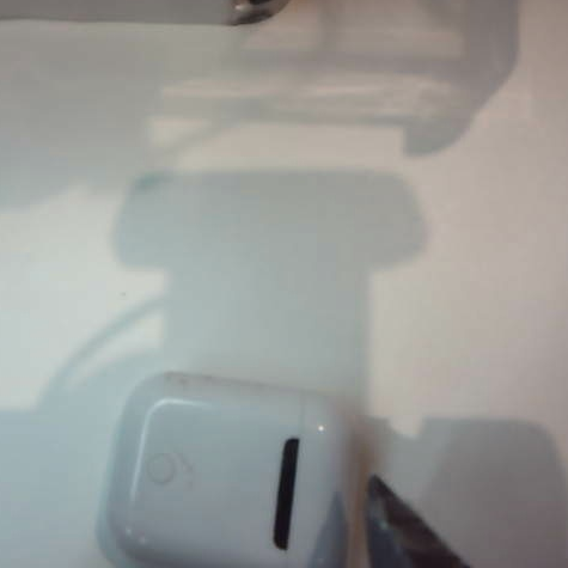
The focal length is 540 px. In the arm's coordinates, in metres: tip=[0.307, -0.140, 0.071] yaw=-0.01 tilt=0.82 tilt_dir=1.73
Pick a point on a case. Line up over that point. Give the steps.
Case: at (225, 472)
Where the gripper would land: (183, 491)
Gap right in the picture ≈ 0.009 m
Gap up in the picture ≈ 0.004 m
Picture right, in the arm's axes = (cos(yaw), sin(yaw)) = (cos(-0.01), sin(-0.01)) = (1.000, -0.010)
Picture up, in the arm's axes = (-sin(yaw), cos(yaw)) = (0.010, 1.000)
Move = gap right × picture right + gap up × picture up = 0.009 × (1.000, -0.010) + 0.004 × (0.010, 1.000) = (0.009, 0.004) m
New position = tip + move = (0.307, -0.140) + (0.009, 0.004) = (0.316, -0.136) m
Length of the move = √(0.009² + 0.004²) = 0.010 m
Already lined up (within 0.02 m)? 0.010 < 0.02, so yes
